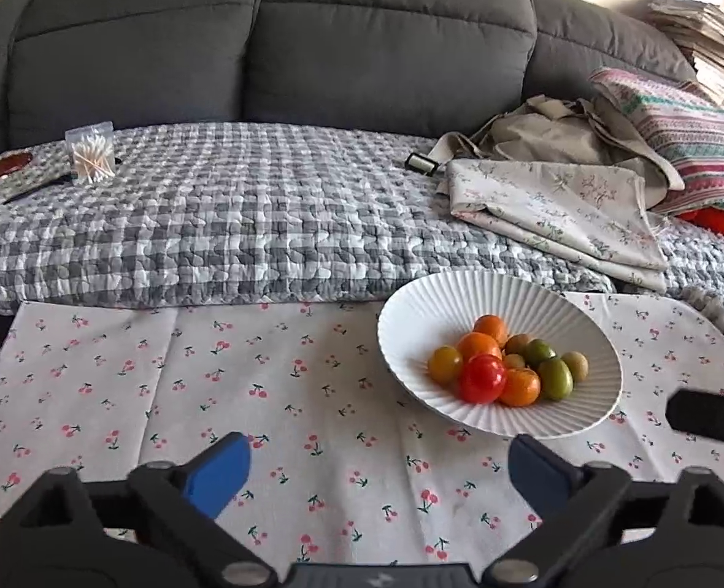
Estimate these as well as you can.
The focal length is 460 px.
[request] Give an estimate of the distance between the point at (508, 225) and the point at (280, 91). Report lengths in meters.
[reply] approx. 0.570 meters
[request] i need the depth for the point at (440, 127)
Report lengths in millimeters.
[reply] approx. 863 millimeters
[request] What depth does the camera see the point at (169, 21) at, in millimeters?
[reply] approx. 771 millimeters
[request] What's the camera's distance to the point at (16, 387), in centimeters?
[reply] approx. 31.9 centimeters
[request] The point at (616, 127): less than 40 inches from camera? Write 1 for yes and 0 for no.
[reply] 1
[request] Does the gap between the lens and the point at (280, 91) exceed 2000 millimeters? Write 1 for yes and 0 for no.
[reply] 0
